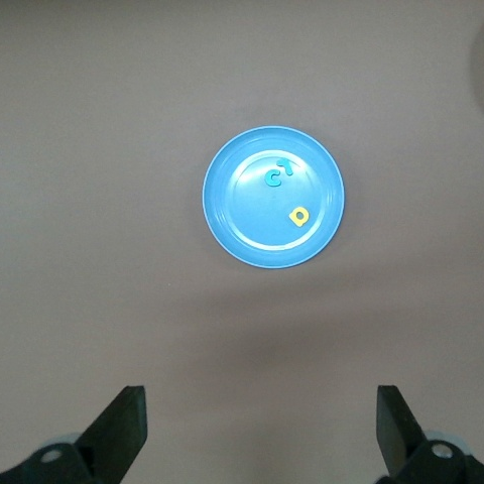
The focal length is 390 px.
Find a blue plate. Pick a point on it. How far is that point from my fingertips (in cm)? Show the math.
Where the fingertips would meet: at (263, 394), depth ≈ 16.4 cm
Blue plate: at (244, 217), depth ≈ 56.4 cm
Forward = object depth − fingertip depth = 56.4 − 16.4 = 40.0 cm
Right of the fingertips ≈ -5.2 cm
Down from the fingertips ≈ -10.4 cm
Total distance = √(forward² + right² + down²) = √(40.0² + (-5.2)² + (-10.4)²) = 41.7 cm
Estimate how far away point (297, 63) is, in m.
0.544
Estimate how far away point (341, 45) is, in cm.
54.1
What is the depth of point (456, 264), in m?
0.582
